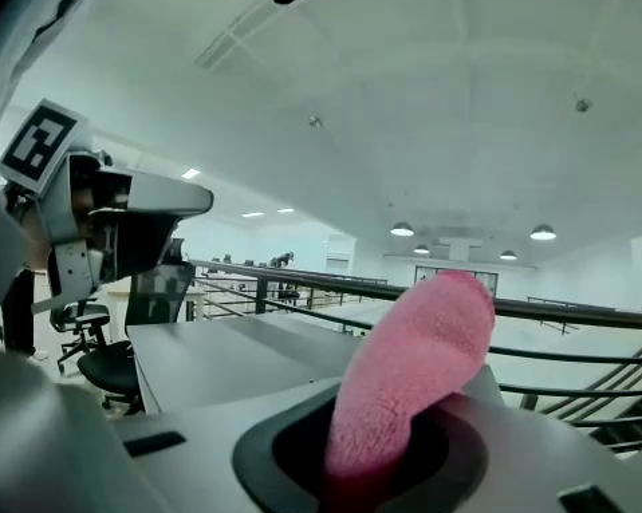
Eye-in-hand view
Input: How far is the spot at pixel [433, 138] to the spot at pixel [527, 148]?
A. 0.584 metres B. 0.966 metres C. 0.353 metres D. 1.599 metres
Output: D.
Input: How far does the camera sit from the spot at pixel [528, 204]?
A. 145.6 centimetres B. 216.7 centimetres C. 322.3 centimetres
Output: C.
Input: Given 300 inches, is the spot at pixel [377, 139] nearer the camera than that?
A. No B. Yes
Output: B.
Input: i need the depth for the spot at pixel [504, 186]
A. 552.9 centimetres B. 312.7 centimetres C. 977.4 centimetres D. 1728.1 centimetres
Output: B.
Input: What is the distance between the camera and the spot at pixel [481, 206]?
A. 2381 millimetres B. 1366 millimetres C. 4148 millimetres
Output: C.
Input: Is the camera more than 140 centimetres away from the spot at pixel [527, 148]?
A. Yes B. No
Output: A.
